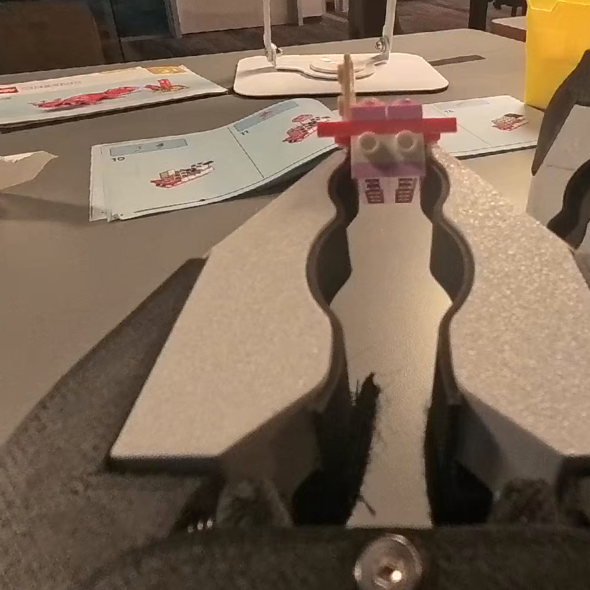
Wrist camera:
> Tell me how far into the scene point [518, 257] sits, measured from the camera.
8.9 cm
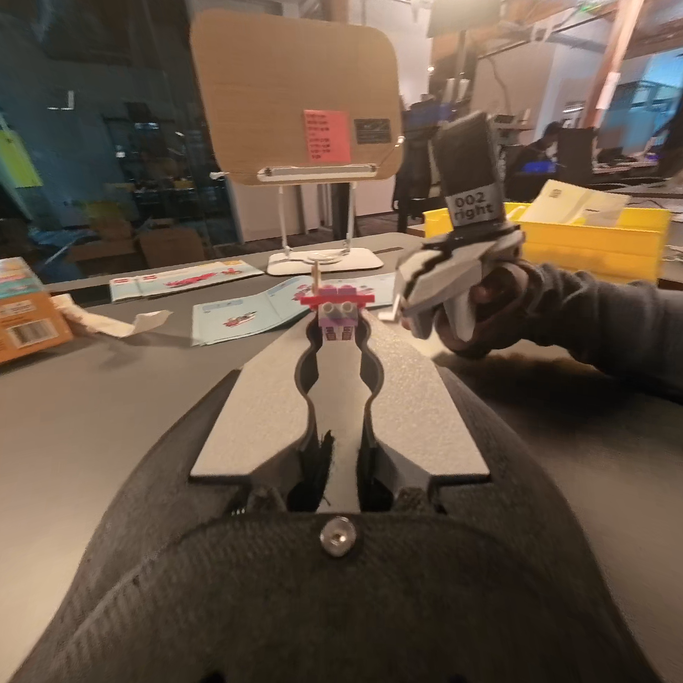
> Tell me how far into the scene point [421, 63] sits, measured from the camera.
451.9 cm
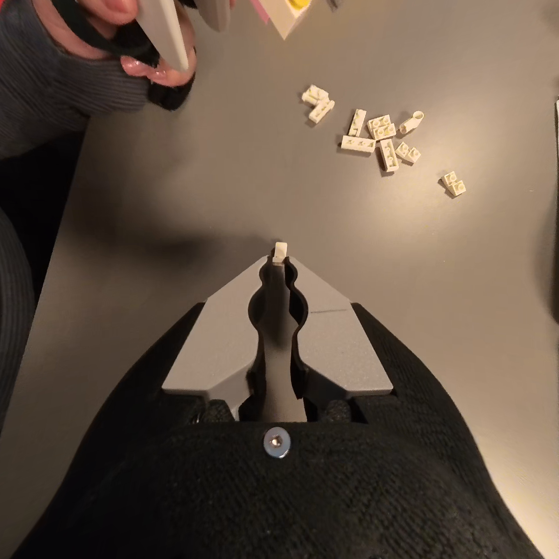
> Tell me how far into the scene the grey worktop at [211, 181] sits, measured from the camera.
17.9 cm
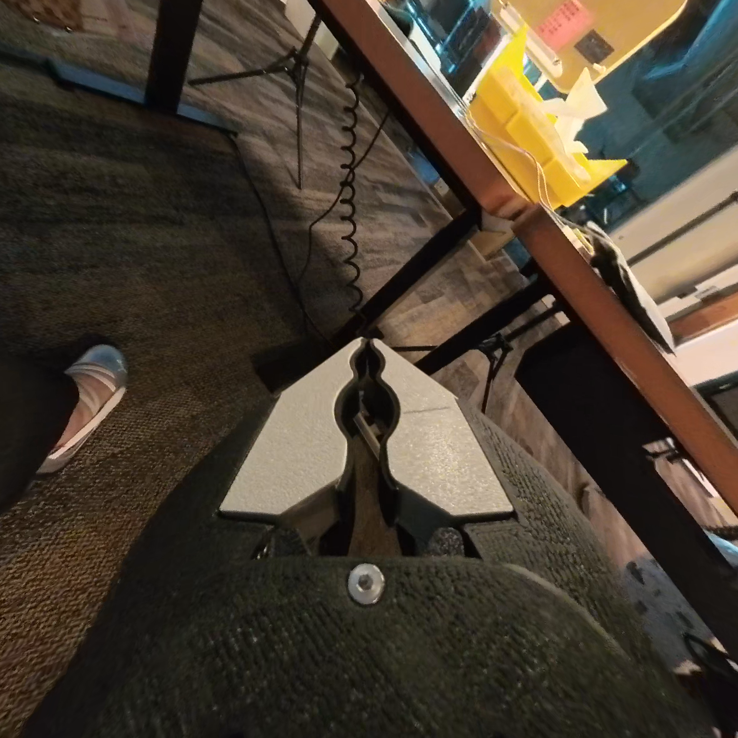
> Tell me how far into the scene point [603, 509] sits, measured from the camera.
178.1 cm
